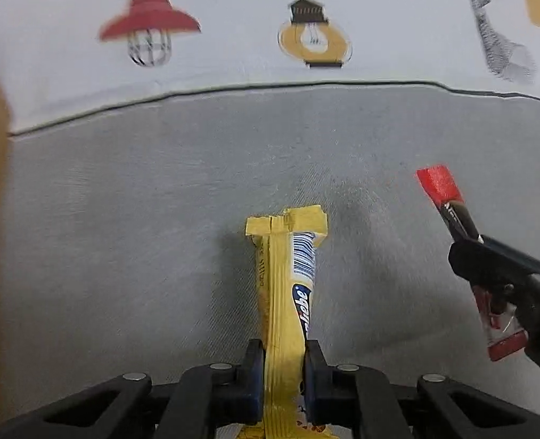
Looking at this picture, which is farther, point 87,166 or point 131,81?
point 131,81

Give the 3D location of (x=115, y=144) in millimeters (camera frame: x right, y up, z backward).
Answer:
(-102, 51, -247)

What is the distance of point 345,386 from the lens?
101 millimetres

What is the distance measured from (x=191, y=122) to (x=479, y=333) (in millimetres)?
237

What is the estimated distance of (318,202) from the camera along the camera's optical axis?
0.251m

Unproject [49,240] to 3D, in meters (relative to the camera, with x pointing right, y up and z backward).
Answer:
(-0.130, -0.010, -0.209)

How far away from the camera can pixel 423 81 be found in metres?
0.337

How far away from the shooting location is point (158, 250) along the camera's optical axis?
217 mm

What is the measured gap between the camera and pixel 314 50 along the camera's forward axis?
1.009ft

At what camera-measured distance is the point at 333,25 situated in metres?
0.314

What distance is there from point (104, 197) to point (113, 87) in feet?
0.294

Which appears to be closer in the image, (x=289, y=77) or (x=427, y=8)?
(x=289, y=77)

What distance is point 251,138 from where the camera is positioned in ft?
0.875

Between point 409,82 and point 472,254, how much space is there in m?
0.220

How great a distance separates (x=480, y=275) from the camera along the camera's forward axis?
159mm

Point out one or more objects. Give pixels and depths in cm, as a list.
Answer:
- yellow snack bar (288,292): 16.0 cm
- grey sofa seat (137,228): 22.2 cm

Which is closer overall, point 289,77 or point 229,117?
point 229,117

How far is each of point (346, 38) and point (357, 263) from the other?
203 millimetres
